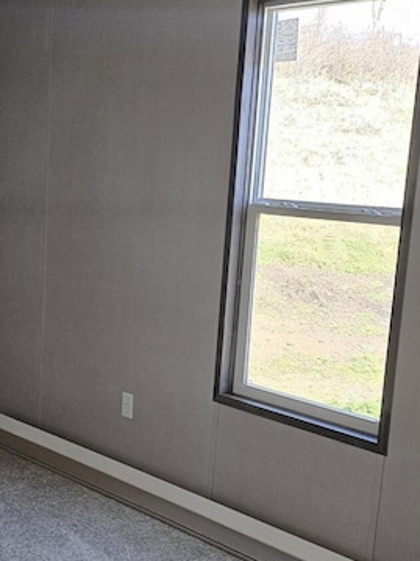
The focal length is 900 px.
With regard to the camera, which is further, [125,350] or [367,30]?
[125,350]

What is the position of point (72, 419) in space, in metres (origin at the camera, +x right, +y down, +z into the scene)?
(-0.69, 0.70, 4.47)

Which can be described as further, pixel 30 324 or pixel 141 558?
pixel 30 324

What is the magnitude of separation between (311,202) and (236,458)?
1096 mm

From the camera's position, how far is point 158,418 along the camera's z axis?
4.02m

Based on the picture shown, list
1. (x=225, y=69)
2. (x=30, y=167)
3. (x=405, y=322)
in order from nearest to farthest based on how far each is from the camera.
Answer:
(x=405, y=322), (x=225, y=69), (x=30, y=167)

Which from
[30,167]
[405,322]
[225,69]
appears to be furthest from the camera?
[30,167]

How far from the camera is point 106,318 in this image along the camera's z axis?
4260 millimetres

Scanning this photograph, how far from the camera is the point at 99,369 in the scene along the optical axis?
4.31 meters

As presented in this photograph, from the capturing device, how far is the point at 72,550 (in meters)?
3.36

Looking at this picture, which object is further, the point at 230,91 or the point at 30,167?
the point at 30,167

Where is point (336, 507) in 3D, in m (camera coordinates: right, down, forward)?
(0.48, 0.85, 3.35)

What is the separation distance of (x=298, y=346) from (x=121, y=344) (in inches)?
39.0

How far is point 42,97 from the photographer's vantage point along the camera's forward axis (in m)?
4.56

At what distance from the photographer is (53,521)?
3618 millimetres

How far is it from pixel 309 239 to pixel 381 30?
0.79 metres

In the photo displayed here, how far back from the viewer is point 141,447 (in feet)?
13.5

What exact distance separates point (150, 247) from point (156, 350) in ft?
1.52

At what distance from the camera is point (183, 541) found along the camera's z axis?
349 cm

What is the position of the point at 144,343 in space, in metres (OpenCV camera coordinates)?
(-0.30, 0.29, 4.08)

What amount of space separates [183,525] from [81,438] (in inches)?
39.2

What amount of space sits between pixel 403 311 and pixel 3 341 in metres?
2.52

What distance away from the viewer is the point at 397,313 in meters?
3.15
